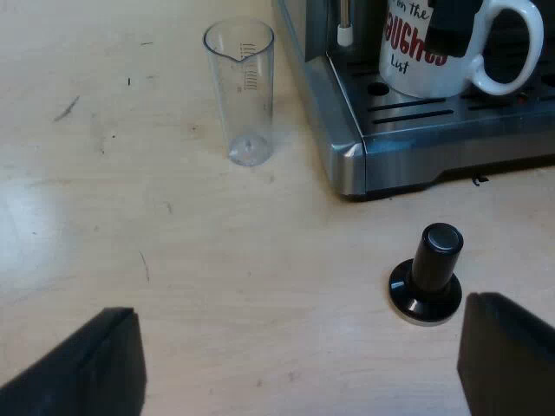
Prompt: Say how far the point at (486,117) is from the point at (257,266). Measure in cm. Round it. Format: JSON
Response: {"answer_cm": 21}

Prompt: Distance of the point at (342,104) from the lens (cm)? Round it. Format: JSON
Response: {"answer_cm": 43}

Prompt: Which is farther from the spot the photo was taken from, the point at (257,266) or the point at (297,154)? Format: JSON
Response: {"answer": "point at (297,154)"}

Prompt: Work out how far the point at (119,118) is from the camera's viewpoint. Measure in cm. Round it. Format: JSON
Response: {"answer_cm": 50}

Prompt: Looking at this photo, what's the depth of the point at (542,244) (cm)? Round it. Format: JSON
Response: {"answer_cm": 40}

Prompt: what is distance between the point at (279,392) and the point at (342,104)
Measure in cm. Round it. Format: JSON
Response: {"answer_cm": 23}

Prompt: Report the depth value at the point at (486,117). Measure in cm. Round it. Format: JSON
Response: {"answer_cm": 41}

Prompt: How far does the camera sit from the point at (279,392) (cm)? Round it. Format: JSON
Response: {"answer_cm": 33}

